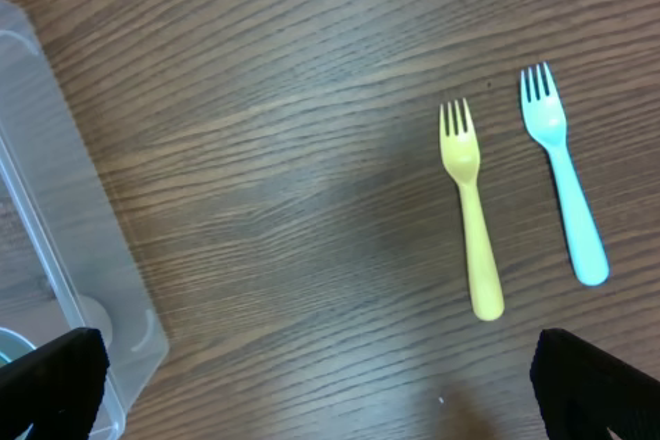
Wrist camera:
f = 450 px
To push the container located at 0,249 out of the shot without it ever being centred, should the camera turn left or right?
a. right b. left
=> a
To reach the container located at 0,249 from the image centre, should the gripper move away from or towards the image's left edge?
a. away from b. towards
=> b
